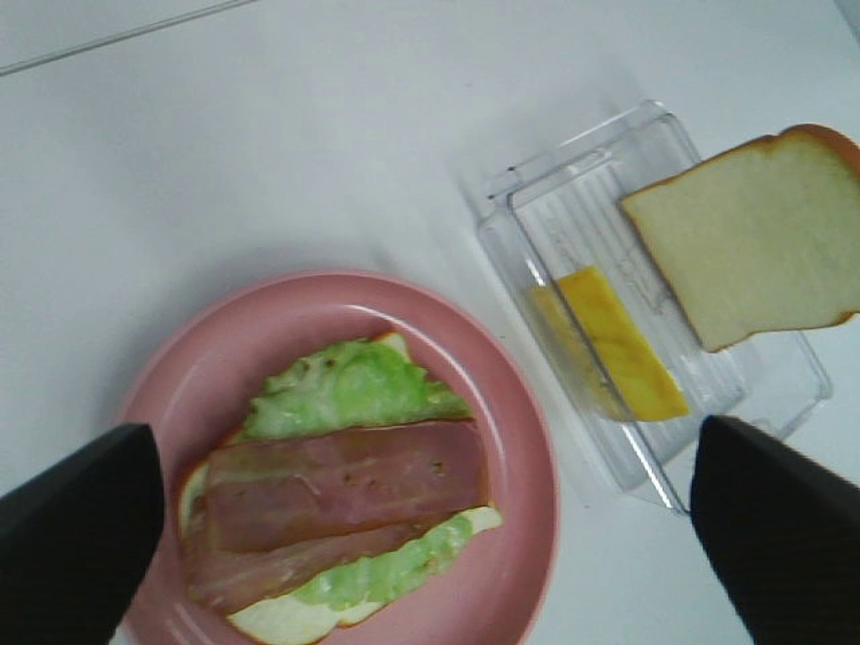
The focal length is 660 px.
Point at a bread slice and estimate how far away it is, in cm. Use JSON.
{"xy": [750, 234], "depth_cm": 35.5}
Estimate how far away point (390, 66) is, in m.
0.379
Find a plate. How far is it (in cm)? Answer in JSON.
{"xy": [192, 393], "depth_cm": 30.0}
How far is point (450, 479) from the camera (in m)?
0.309
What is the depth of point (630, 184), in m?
0.424
